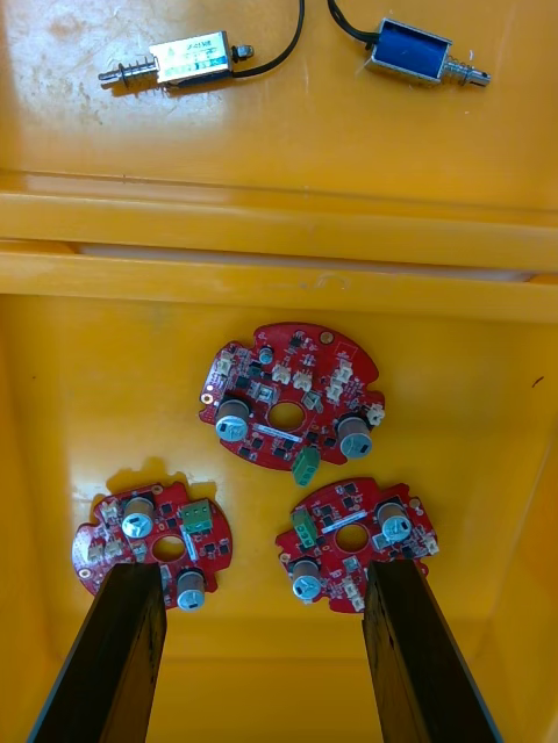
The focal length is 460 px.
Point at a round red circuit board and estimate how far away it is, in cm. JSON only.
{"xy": [326, 375], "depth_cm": 22.6}
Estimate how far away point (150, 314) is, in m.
0.225
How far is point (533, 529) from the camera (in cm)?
27.7
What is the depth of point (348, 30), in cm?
18.2
